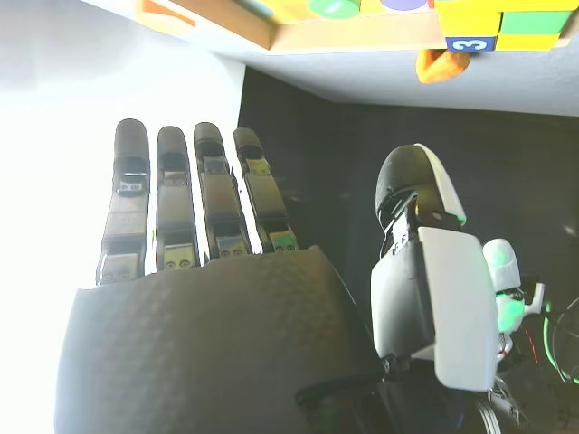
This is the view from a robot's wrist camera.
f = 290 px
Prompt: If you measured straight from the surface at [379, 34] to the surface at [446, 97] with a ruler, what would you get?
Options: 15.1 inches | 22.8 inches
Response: 15.1 inches

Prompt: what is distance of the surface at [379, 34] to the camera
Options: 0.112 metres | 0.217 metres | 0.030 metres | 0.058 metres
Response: 0.217 metres

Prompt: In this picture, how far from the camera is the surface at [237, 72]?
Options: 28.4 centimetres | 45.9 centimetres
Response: 45.9 centimetres

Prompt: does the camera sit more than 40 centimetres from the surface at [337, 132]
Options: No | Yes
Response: Yes

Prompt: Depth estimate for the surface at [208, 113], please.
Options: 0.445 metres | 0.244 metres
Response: 0.445 metres

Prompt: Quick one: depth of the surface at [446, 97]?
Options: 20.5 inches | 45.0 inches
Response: 20.5 inches

